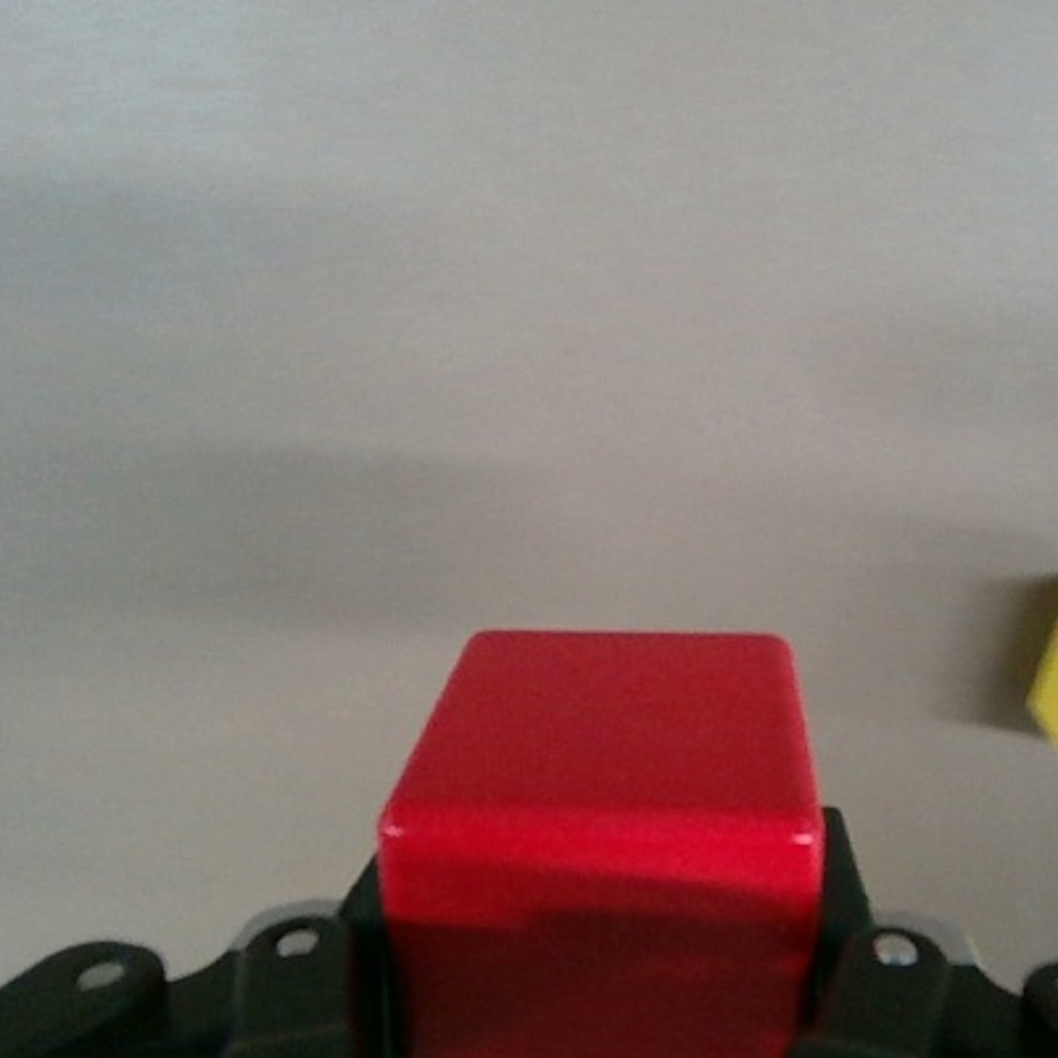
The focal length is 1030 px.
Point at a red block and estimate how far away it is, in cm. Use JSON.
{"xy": [605, 832], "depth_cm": 11.3}
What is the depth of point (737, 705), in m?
0.137
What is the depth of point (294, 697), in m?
0.344
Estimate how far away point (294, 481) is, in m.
0.321
